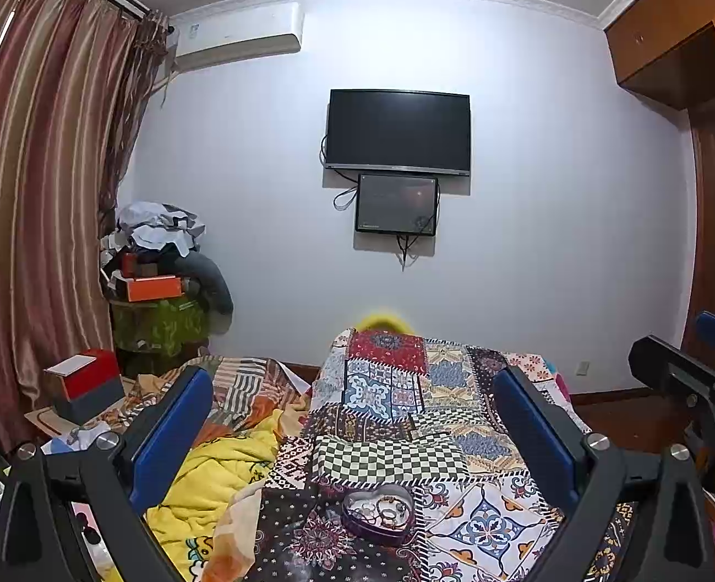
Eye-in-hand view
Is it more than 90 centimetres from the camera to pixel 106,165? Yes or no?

Yes

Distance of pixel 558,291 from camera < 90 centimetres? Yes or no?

No

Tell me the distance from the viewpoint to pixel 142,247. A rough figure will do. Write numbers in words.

One hundred forty-four centimetres

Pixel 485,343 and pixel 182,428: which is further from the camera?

Pixel 485,343

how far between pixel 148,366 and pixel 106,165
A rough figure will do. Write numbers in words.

One hundred twenty-two centimetres

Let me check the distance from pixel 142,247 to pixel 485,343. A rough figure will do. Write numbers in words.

One hundred eighty-seven centimetres

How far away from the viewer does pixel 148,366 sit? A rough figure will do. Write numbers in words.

One hundred fifty-two centimetres

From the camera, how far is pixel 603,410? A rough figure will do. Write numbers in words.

One hundred sixty-four centimetres

